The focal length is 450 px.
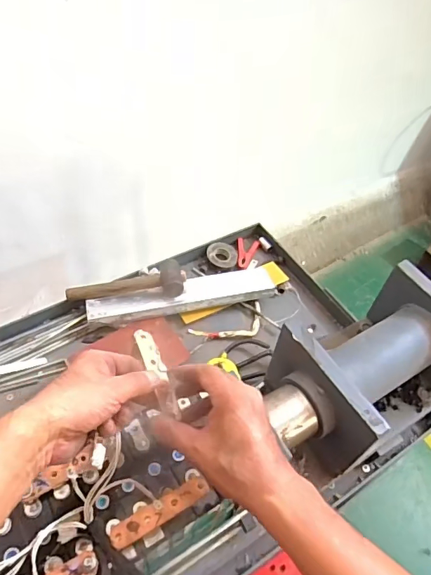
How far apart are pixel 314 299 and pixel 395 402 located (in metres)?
0.321

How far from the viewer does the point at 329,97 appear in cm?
176.7

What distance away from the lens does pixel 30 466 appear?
35.1 cm

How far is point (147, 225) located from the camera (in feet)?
5.173

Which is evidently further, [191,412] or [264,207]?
[264,207]

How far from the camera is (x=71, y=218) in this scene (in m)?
1.434

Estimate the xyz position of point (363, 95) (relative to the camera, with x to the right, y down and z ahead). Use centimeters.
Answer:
(60.0, -78.0, 181.4)

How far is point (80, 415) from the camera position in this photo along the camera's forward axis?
37.5cm

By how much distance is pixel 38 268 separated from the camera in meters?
1.455

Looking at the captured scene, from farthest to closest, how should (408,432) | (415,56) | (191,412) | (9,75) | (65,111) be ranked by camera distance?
(415,56)
(65,111)
(9,75)
(408,432)
(191,412)

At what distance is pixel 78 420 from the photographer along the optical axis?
0.375 metres

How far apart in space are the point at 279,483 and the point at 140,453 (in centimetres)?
19.9

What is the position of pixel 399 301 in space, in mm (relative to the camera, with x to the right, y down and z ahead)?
(319, 25, 776)

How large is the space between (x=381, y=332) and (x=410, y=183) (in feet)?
5.846

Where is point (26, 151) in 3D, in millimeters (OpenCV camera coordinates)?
(-548, -393, 1292)

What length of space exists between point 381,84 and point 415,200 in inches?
26.23

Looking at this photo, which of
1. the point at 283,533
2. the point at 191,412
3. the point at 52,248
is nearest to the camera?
the point at 283,533

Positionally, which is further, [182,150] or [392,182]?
[392,182]

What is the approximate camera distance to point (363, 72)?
1.759 m

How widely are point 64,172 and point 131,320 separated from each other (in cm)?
66.8

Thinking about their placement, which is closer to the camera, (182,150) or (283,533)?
(283,533)

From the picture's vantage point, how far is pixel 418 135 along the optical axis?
80.84 inches

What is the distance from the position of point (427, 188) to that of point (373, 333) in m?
1.859
